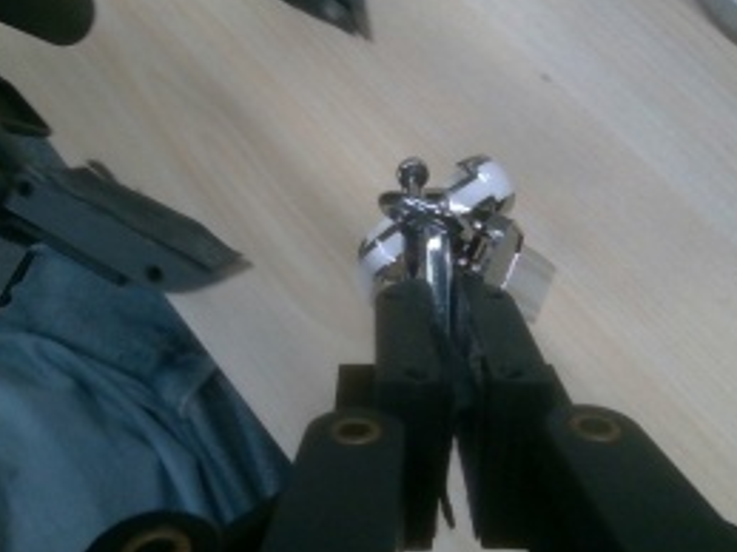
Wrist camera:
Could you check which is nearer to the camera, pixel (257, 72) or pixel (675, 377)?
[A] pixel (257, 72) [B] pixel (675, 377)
B
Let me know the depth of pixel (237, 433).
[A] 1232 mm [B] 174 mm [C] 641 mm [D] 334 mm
D
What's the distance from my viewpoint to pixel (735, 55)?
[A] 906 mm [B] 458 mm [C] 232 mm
C
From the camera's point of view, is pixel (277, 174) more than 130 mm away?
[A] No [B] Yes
B
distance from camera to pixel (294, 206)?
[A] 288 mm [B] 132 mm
A
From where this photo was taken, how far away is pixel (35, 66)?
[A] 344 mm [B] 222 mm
A
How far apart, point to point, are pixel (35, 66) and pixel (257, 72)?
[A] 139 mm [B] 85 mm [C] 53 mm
A
